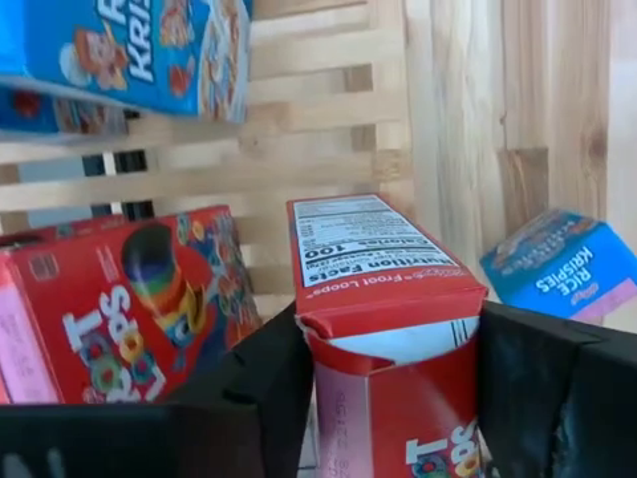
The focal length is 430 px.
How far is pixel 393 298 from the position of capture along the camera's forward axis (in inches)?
3.16

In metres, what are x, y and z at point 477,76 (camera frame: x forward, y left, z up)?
(0.343, -0.129, 0.132)

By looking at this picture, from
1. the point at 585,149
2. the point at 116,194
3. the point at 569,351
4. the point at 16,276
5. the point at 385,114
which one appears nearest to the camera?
the point at 569,351

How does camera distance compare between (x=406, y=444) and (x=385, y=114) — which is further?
(x=385, y=114)

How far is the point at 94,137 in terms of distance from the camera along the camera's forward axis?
0.223 m

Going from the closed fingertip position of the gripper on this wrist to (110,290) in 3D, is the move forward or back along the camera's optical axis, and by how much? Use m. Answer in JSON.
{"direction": "forward", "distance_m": 0.030}

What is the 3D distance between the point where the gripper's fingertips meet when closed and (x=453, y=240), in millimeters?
282

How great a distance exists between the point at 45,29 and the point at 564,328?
12.5 centimetres

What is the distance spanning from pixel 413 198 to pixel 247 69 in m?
0.100

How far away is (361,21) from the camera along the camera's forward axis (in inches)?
7.68

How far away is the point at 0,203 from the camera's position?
0.265 meters

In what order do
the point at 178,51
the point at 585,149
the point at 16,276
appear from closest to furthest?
1. the point at 16,276
2. the point at 178,51
3. the point at 585,149

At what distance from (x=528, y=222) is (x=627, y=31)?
159 millimetres

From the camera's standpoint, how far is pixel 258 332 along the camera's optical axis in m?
0.084

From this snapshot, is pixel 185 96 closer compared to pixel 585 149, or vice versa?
pixel 185 96

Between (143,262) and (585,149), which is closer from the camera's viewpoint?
(143,262)

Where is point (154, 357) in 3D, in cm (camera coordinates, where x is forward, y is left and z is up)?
(15.1, 5.6, -4.1)

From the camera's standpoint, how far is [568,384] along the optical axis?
0.191ft

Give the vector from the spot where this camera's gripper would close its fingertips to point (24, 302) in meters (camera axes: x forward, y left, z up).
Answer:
(0.004, 0.091, 0.004)

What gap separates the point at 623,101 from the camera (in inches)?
12.53

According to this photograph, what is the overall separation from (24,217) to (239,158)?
0.150 metres

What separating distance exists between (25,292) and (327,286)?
8.1 centimetres

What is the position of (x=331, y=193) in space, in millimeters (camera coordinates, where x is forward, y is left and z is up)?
(212, -7, 22)

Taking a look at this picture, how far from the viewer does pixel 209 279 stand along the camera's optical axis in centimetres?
19.2

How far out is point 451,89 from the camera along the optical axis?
1.149ft

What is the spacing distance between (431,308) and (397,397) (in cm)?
1.9

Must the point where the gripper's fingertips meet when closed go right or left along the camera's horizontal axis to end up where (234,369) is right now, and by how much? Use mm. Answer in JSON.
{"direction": "left", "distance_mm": 29}
